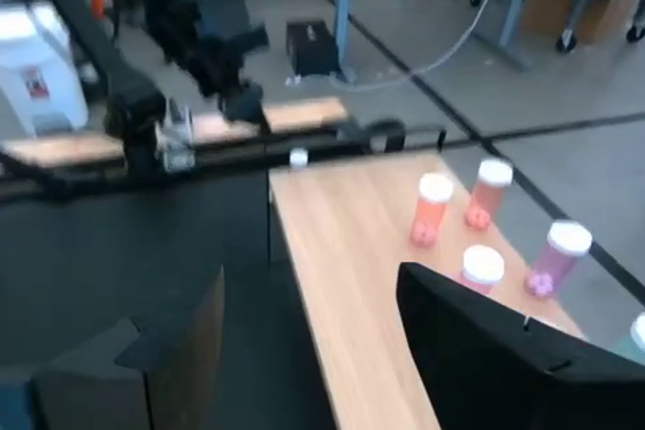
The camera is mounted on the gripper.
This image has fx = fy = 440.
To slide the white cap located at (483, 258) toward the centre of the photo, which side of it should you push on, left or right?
Right.

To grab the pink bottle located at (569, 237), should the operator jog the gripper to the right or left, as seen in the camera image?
Right.

